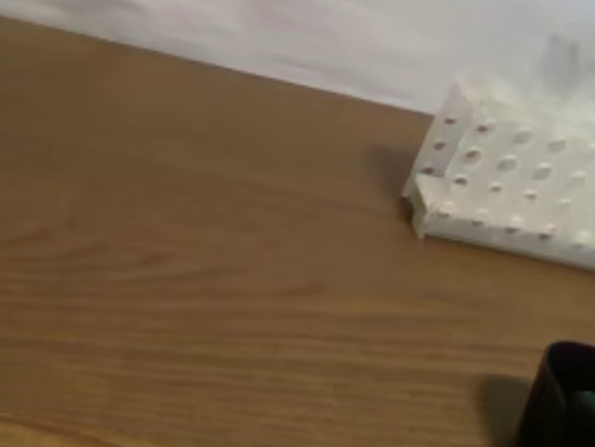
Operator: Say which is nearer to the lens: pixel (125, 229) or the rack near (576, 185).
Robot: pixel (125, 229)
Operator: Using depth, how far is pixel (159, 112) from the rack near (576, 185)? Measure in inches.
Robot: roughly 10.3 in
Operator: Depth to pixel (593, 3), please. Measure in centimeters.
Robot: roughly 62.4 cm
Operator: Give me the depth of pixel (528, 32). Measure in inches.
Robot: roughly 24.9 in
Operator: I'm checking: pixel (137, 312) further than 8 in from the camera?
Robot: yes
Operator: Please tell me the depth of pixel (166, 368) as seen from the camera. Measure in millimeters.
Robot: roughly 345 mm
